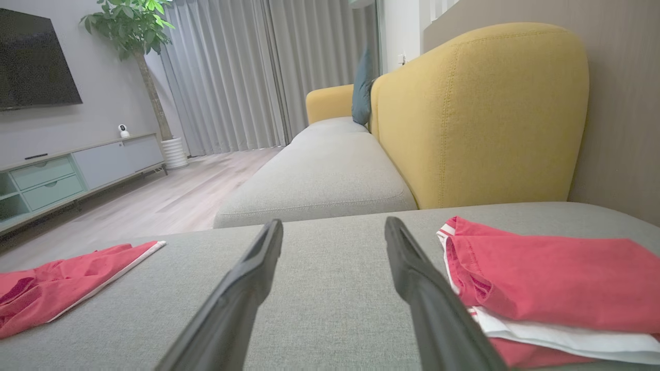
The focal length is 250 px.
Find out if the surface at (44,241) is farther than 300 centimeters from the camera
No

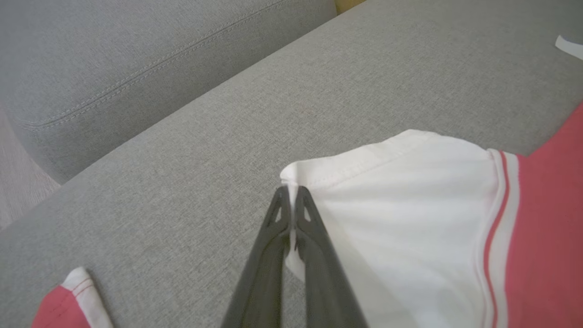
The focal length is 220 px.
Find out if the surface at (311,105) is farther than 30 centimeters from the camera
No

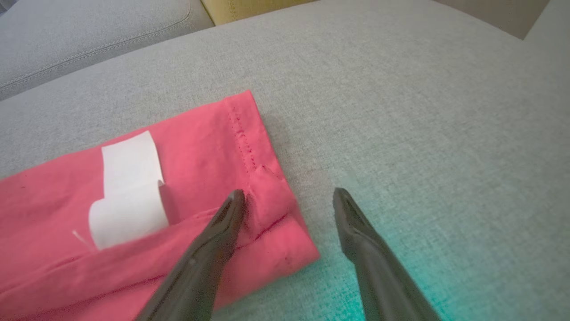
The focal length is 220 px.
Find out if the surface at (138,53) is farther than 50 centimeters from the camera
No

